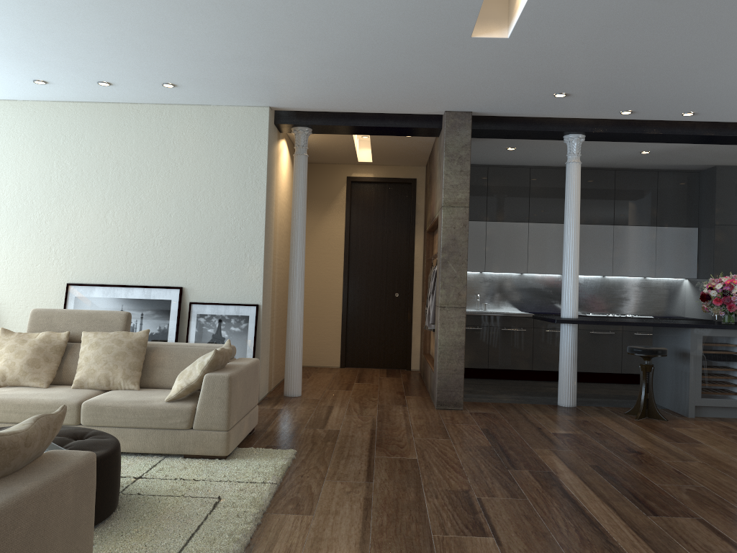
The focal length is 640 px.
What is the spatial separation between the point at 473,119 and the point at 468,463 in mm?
3758

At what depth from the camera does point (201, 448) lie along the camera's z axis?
423 cm

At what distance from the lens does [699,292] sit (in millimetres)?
8960

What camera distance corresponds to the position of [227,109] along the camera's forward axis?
21.3 feet

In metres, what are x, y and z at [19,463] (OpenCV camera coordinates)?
(-1.07, 0.57, 1.95)

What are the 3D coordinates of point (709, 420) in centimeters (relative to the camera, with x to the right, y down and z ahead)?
(335, 141, 628)

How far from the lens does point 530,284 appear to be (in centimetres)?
942

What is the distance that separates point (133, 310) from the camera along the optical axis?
642 centimetres

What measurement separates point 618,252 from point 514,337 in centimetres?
198

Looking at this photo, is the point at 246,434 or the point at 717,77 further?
the point at 717,77

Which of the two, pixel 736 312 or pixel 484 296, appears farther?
pixel 484 296

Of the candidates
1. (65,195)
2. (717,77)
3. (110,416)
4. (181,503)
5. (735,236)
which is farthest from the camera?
(735,236)

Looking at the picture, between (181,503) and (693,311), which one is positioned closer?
(181,503)

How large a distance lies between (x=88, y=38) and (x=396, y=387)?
490 cm

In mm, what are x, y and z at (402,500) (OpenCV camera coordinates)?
(193, 1265, 3612)

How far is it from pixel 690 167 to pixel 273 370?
6.31 metres

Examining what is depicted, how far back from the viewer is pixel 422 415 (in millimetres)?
6064

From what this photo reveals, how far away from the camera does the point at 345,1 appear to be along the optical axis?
4038 mm

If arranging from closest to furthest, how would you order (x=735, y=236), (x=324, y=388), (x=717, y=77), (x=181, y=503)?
(x=181, y=503)
(x=717, y=77)
(x=324, y=388)
(x=735, y=236)

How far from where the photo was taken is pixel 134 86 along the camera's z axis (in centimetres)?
594

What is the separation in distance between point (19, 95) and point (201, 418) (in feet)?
13.9

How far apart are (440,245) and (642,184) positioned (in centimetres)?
420

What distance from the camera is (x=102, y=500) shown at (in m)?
3.03
